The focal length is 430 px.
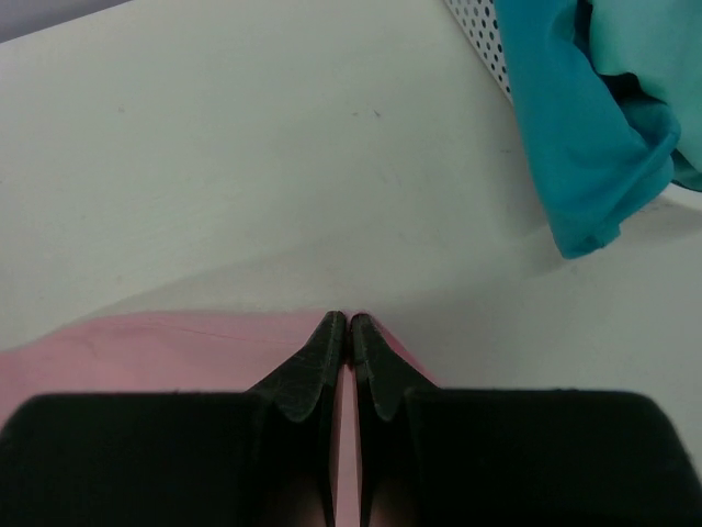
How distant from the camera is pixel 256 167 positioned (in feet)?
1.05

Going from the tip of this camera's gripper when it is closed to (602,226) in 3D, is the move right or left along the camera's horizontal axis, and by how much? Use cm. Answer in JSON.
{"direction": "right", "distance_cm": 14.1}

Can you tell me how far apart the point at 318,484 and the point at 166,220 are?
0.27 meters

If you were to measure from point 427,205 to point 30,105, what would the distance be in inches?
12.10

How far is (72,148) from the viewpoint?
1.036 ft

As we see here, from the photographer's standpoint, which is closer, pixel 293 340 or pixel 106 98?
pixel 293 340

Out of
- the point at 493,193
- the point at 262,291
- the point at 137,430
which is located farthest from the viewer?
the point at 493,193

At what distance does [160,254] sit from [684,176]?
1.177 ft

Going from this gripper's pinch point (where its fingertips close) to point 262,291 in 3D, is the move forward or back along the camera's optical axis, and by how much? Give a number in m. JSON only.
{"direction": "forward", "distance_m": 0.153}

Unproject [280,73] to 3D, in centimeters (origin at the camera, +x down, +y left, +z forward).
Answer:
(-14.9, 5.4, 33.9)

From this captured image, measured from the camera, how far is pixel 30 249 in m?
0.30

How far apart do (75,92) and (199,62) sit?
9.6 cm

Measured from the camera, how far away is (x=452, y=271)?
313 mm

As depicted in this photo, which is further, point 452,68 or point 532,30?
point 452,68

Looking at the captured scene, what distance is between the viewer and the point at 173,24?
34.2cm

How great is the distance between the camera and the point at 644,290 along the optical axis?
319mm

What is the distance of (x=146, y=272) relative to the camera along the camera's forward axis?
300mm

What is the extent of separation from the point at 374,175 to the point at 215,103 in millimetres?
134

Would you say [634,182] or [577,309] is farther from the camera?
[577,309]

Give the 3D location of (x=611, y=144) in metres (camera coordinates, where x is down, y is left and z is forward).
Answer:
(-0.063, -0.142, 0.231)

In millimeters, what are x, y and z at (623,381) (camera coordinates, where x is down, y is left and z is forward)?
(85, -195, 304)

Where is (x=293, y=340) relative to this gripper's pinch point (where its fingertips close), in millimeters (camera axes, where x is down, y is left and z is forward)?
(29, 31, 115)

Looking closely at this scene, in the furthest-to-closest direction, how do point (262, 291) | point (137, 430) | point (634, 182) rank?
point (262, 291)
point (634, 182)
point (137, 430)

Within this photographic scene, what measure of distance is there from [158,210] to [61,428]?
1.001 ft

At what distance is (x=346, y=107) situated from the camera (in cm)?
33.6

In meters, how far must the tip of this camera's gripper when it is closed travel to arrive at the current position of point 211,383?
0.14

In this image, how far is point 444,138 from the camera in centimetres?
33.5
